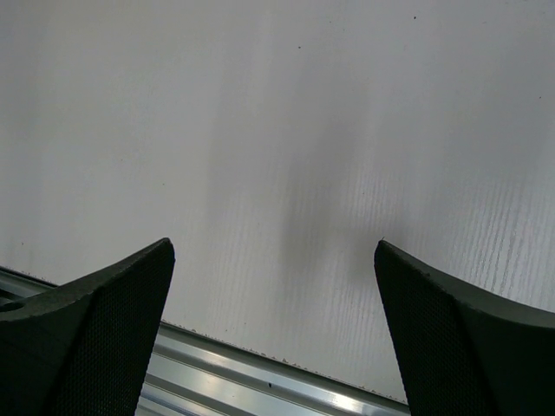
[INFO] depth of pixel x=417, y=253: 23 centimetres.
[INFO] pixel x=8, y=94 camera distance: 37 centimetres.
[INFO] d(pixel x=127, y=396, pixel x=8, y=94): 41 centimetres.
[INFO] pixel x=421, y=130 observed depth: 22 centimetres.
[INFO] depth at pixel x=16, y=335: 6 centimetres.
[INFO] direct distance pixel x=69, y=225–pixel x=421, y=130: 33 centimetres.
